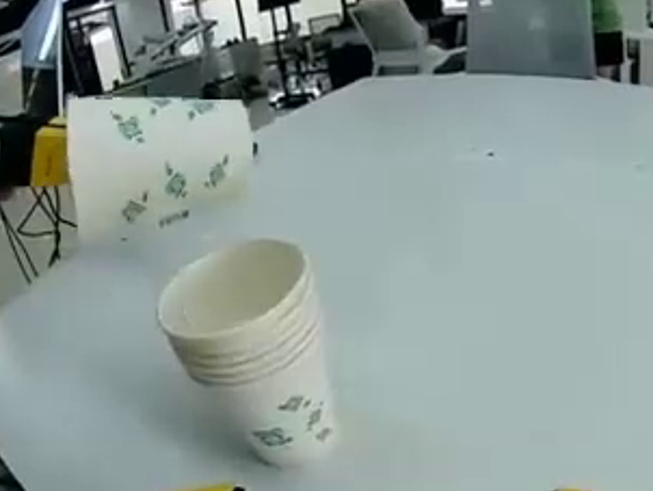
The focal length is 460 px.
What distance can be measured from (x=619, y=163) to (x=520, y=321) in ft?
1.121

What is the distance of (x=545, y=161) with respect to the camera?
525 mm

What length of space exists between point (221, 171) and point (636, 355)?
0.275m

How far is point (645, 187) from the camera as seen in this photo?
42.4 cm

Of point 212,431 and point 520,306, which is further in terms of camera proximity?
point 520,306

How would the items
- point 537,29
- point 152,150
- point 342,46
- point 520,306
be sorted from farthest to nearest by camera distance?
point 342,46 → point 537,29 → point 520,306 → point 152,150

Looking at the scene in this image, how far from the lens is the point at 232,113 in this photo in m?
0.224

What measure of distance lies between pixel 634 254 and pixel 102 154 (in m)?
0.395

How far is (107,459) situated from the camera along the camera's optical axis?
26.6cm

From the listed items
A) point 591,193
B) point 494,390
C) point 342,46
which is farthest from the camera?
point 342,46

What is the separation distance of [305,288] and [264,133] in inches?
29.20

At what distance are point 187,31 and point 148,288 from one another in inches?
212.70

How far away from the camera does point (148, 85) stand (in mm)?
4418

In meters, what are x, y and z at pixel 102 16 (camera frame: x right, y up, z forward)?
(-3.275, 3.235, 5.308)

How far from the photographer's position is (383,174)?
1.884ft

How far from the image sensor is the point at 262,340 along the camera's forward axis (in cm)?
18.4

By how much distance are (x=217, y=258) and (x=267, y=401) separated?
0.079m

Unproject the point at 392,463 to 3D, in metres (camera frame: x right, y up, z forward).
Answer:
(0.033, -0.119, 0.226)

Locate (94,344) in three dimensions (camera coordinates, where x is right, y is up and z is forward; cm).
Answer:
(-22.5, -9.0, 38.8)

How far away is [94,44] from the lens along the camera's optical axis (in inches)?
209.20

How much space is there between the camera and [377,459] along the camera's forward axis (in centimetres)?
23.1

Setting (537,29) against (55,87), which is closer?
(55,87)

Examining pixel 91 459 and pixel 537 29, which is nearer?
pixel 91 459
